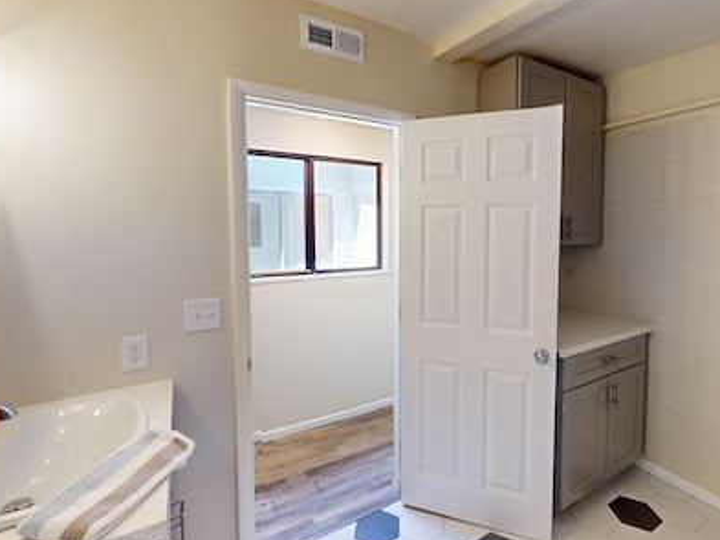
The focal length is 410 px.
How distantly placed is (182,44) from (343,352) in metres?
2.24

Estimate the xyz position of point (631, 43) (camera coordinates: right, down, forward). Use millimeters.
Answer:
(1370, -1145, 1809)

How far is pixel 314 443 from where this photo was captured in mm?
2901

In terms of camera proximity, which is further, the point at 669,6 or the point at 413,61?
the point at 413,61

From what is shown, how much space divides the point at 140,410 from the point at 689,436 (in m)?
2.51

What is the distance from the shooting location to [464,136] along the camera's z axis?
177 cm

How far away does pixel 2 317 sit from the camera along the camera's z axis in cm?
142

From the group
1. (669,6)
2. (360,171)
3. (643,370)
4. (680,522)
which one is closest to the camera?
(669,6)

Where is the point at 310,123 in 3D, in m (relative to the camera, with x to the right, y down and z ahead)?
(-0.32, -1.07, 2.96)

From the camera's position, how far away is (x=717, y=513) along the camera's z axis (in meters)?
1.84

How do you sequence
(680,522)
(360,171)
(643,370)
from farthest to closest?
(360,171)
(643,370)
(680,522)

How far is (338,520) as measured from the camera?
2.10 metres

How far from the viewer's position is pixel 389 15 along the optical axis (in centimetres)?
178

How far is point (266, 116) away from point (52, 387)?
1.99 meters

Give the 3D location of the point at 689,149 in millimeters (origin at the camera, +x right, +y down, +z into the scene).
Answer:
(1727, -631, 1864)

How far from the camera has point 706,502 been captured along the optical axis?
1.91 meters

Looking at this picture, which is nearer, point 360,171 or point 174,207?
point 174,207

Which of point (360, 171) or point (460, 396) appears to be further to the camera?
point (360, 171)

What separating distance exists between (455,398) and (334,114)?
145cm

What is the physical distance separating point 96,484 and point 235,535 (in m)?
1.04

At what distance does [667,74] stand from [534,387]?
1.83 metres

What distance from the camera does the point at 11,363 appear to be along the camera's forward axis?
4.71 feet

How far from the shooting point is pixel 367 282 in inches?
127
